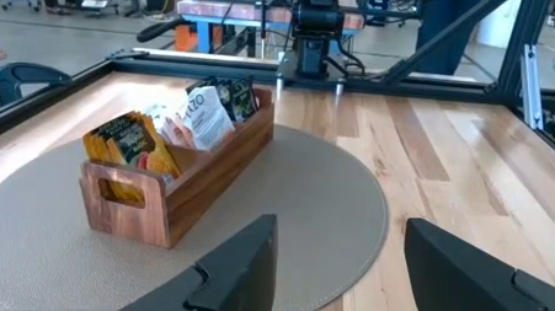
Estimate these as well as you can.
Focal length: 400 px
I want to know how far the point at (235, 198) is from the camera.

39.0 centimetres

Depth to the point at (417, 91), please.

71.4 centimetres

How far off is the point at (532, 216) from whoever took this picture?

37.0 centimetres

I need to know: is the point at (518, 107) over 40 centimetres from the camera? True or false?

true

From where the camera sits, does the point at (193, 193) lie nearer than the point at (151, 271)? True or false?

false

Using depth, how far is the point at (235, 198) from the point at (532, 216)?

29.3 centimetres

